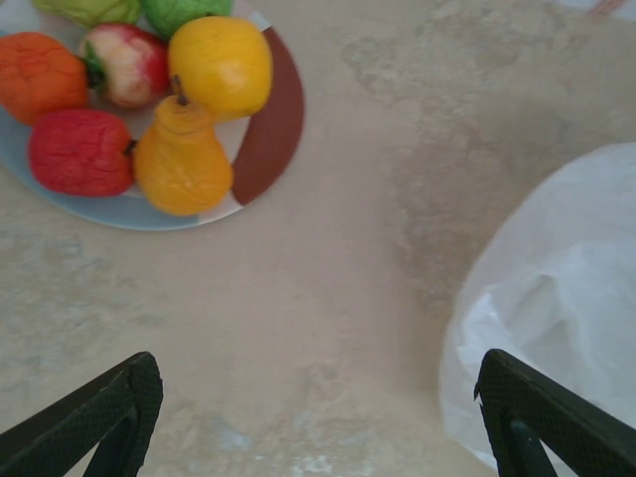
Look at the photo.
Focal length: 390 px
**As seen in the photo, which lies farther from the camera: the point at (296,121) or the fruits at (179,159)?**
Comparing the fruits at (179,159) and the point at (296,121), the more distant object is the point at (296,121).

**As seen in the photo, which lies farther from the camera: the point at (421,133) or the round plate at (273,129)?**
Comparing the round plate at (273,129) and the point at (421,133), the more distant object is the point at (421,133).

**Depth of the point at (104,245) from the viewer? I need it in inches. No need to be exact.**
In this image, the depth of the point at (104,245) is roughly 11 in.

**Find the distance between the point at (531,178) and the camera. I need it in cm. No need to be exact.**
The camera sees the point at (531,178) at a depth of 43 cm.

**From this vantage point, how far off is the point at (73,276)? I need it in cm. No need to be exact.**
The depth of the point at (73,276) is 27 cm.

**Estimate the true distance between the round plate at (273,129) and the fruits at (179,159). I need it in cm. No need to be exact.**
The distance from the round plate at (273,129) to the fruits at (179,159) is 12 cm.

